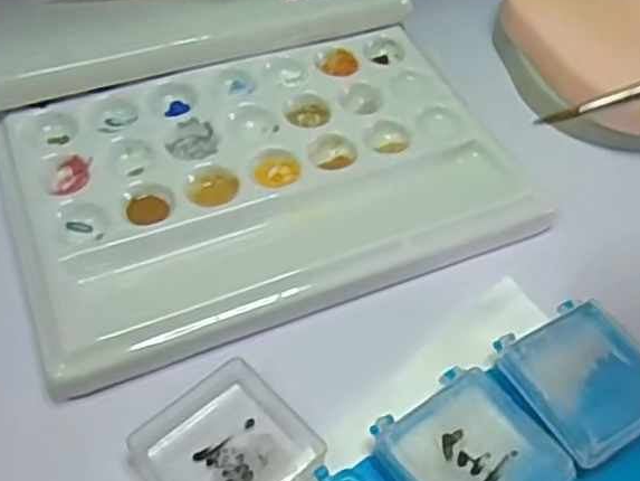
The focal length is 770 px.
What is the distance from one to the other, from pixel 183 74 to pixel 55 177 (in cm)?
6.7

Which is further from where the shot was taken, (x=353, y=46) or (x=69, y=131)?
(x=353, y=46)

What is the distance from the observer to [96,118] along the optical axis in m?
0.294

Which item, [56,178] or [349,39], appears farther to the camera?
[349,39]

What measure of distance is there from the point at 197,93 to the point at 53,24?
0.064m

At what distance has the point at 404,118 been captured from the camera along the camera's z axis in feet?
0.986

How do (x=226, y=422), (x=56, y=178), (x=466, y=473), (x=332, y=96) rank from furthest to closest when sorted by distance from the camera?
(x=332, y=96), (x=56, y=178), (x=226, y=422), (x=466, y=473)

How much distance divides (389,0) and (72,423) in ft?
0.802

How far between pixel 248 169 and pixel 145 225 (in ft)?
0.141

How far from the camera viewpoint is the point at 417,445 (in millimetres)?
211

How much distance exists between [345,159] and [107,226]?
9.1 centimetres

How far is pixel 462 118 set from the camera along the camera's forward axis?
304 millimetres

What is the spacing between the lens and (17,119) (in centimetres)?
28.8

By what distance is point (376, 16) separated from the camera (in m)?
0.333

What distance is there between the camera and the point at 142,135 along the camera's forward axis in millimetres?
287

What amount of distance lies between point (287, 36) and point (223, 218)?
0.315ft

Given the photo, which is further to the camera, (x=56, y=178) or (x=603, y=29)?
(x=603, y=29)

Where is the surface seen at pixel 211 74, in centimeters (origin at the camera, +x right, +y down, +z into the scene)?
(-4.4, -6.7, 30.7)

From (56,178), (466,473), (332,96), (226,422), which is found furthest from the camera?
(332,96)

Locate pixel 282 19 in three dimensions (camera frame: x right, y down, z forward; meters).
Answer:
(-0.016, -0.094, 0.324)

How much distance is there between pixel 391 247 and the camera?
28.3cm

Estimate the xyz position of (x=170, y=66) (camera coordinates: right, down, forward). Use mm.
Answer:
(-60, -70, 307)

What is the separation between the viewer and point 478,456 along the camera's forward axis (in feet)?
0.680
